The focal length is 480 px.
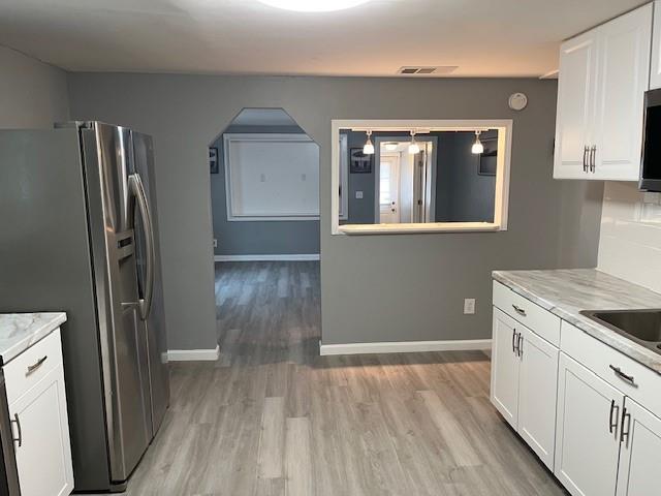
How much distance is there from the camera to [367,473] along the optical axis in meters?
2.48

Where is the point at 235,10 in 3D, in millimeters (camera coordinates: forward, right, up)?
(2102, -414, 1039)

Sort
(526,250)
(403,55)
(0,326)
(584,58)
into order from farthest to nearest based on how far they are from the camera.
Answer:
(526,250) → (403,55) → (584,58) → (0,326)

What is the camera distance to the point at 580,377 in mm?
2047

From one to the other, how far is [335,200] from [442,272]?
1.10m

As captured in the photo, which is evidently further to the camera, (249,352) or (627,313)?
(249,352)

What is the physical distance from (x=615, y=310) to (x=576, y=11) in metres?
1.35

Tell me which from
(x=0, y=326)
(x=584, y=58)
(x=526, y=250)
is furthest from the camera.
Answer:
(x=526, y=250)

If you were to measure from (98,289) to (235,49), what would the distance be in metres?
1.57

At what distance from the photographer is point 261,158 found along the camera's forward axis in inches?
310

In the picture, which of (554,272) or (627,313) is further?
(554,272)

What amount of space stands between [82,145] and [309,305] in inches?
148

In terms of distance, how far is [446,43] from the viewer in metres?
2.72

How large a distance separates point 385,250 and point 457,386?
1.20 meters

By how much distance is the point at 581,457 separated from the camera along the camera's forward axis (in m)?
2.05

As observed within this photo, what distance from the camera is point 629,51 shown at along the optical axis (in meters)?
2.15

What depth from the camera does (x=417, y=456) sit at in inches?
103

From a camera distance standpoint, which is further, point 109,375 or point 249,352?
point 249,352

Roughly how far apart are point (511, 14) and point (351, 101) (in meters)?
1.67

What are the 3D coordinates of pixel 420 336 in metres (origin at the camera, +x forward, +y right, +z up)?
(4.11, 0.77, -0.76)

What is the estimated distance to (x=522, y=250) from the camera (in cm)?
406

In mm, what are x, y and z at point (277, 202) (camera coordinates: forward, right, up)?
(8016, -890, 769)

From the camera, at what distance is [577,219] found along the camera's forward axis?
13.3 ft
